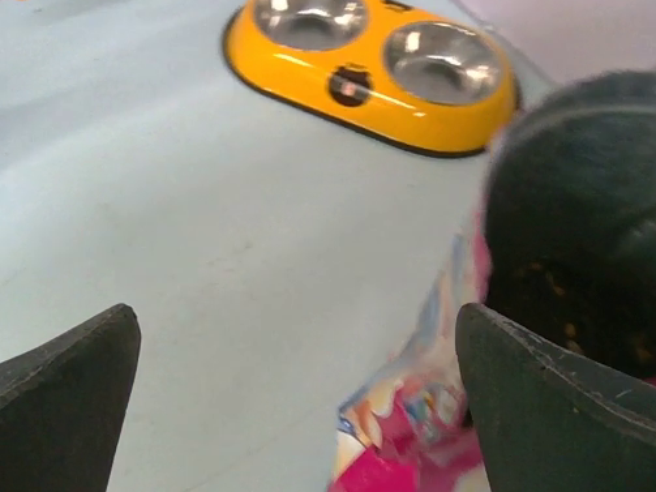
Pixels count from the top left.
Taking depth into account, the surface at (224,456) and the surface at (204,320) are 12.1 centimeters apart.
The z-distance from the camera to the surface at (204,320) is 50.8 centimeters.
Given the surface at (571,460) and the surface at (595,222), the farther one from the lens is the surface at (595,222).
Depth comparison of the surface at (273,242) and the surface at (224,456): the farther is the surface at (273,242).
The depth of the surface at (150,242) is 54.5 centimeters.
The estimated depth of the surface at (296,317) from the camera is 51.8 centimeters.
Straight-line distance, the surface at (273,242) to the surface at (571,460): 48.0 centimeters.
